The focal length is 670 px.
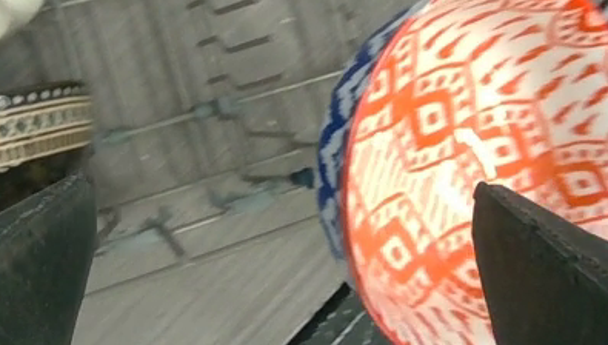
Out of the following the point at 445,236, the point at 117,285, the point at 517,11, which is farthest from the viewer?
the point at 117,285

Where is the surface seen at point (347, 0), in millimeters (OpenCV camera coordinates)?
(33, -132, 503)

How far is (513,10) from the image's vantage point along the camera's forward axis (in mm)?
202

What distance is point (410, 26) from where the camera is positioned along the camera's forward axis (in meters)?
0.185

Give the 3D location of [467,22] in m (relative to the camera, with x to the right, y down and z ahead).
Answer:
(0.051, -0.047, 0.205)

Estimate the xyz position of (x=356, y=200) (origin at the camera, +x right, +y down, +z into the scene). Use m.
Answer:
(0.016, 0.008, 0.205)

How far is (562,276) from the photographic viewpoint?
100 millimetres

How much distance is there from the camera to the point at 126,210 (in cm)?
46.2

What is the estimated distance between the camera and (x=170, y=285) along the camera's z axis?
18.76 inches

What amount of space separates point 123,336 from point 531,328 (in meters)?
0.400

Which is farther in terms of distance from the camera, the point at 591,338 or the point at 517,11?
the point at 517,11

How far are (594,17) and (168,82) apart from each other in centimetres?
32.2

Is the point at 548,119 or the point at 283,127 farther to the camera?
the point at 283,127

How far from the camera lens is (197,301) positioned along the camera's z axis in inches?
19.06

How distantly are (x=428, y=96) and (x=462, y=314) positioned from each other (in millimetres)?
71

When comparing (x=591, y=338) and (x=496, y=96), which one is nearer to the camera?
(x=591, y=338)

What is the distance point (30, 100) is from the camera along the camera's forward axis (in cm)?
31.0

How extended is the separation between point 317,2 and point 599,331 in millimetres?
434

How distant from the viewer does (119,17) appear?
0.448m

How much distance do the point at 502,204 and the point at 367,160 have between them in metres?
0.087

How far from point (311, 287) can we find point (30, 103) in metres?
0.270

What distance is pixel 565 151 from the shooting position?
232 mm

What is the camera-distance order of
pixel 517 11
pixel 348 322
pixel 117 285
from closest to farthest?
1. pixel 517 11
2. pixel 117 285
3. pixel 348 322
